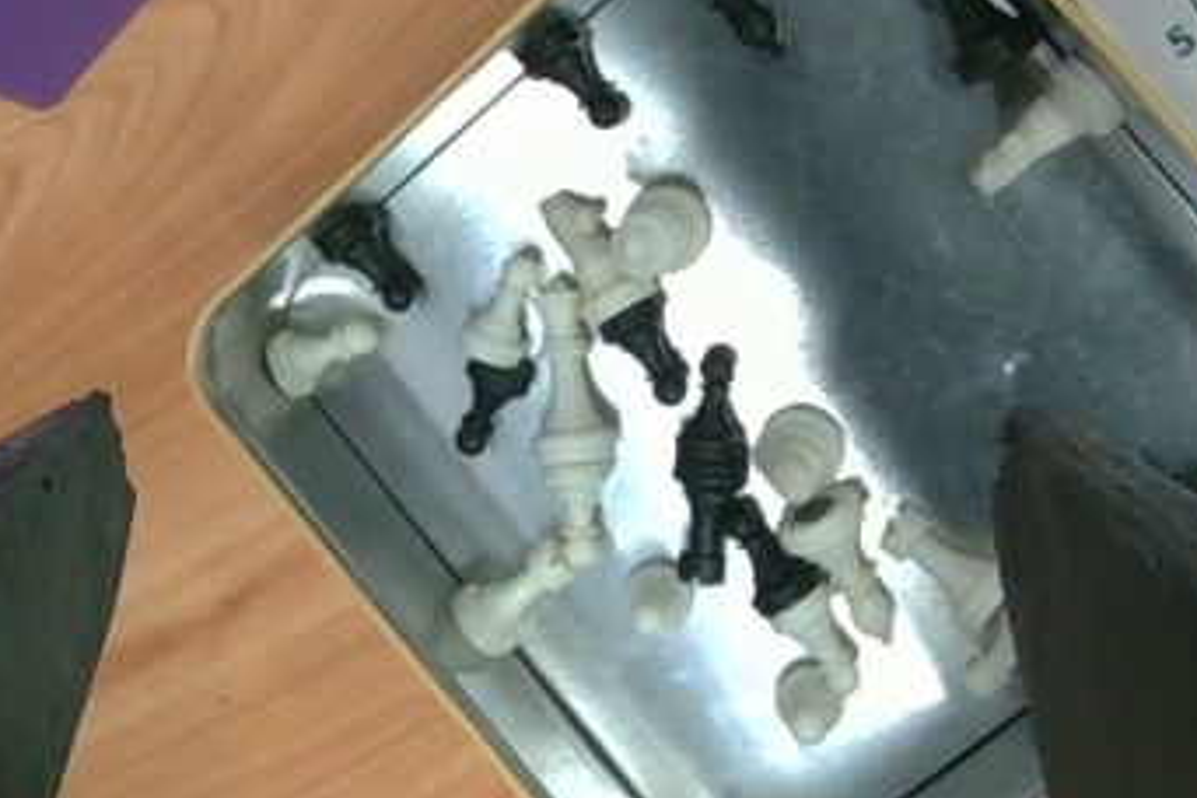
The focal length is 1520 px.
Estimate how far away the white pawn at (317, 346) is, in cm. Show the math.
True span ≈ 2.6 cm
Edge pixels: (271, 380), (363, 315)
Span in the image = √((363 − 271)² + (380 − 315)²) = 113 px
Distance from the camera = focal length × true span ÷ span in the image = 1520 × 2.6 ÷ 113 = 35.0 cm
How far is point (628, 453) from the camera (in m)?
0.348
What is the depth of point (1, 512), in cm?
11.4
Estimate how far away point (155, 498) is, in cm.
38.1
